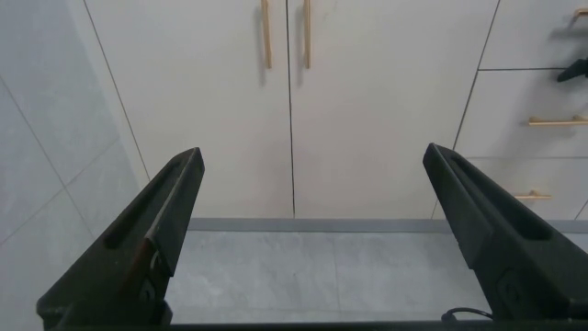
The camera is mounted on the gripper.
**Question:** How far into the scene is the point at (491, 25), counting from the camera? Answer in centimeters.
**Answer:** Around 59 cm.

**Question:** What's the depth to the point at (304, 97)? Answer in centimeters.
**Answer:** The depth is 69 cm.

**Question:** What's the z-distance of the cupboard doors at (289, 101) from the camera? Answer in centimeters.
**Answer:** Approximately 70 cm.

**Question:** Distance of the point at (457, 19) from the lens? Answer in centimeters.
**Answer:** Close to 59 cm.

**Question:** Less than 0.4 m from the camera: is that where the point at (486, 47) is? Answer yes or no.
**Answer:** No.

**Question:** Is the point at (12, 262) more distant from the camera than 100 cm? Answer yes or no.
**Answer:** No.

